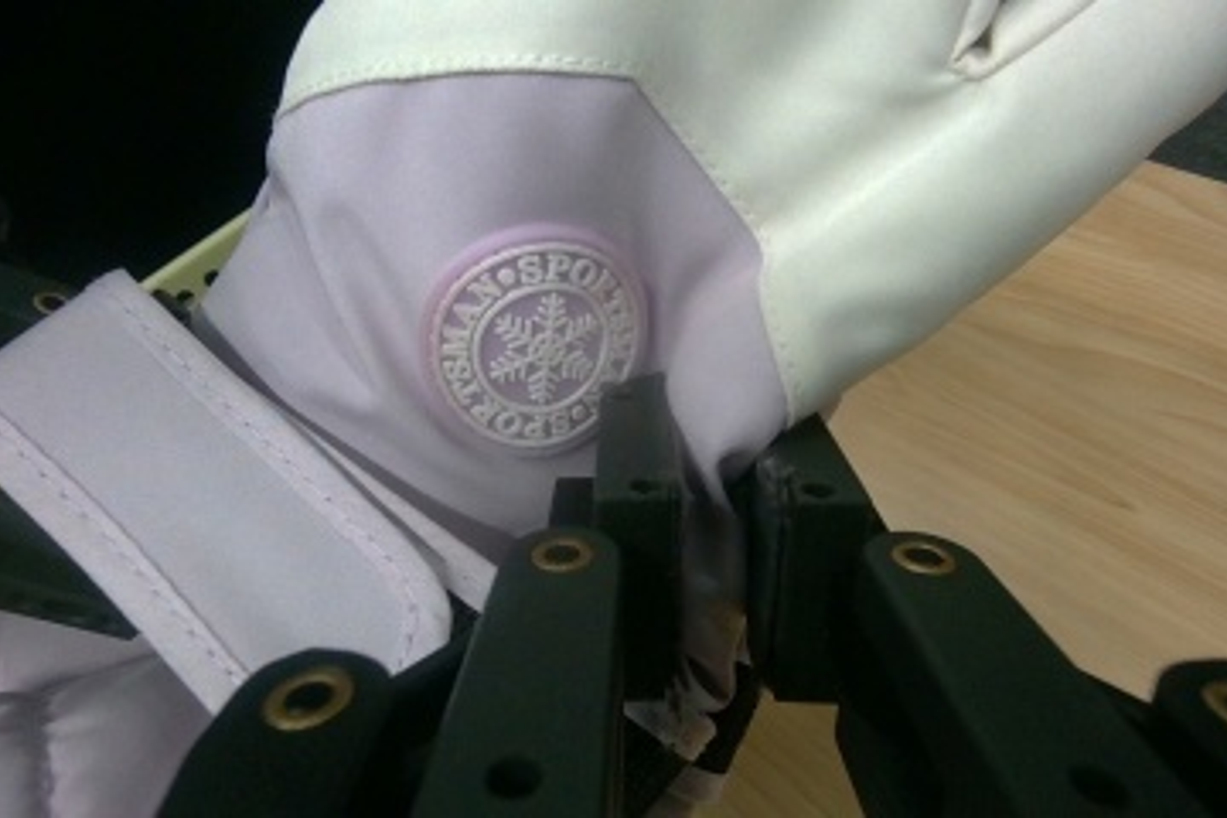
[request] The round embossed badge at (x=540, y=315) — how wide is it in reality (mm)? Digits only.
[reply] 22
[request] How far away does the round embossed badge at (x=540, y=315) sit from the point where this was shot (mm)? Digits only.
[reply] 84
